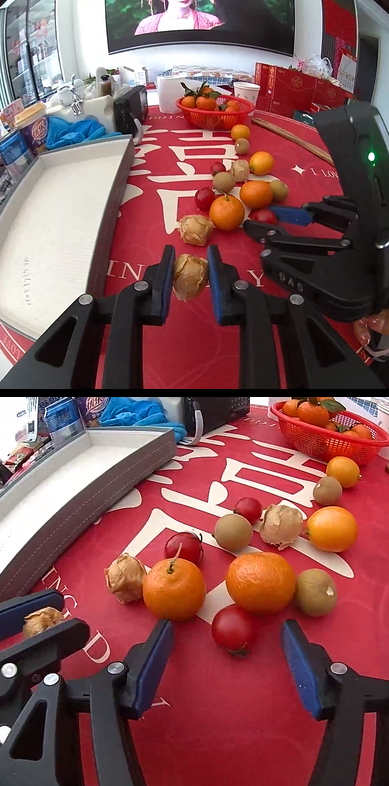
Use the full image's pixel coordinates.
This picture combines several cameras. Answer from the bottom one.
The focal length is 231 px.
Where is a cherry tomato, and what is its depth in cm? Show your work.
Pixel: (234, 629)
Opposite edges: (213, 616), (253, 643)
Size in pixels = sqrt((253 - 213)^2 + (643 - 616)^2) = 48 px
Real size ≈ 2.4 cm
Depth = focal length * real size / size in pixels = 231 * 2.4 / 48 = 11.5 cm
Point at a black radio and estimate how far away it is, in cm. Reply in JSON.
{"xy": [216, 401], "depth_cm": 28.4}
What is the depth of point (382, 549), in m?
0.160
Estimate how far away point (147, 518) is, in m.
0.190
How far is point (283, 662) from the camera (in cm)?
11.4
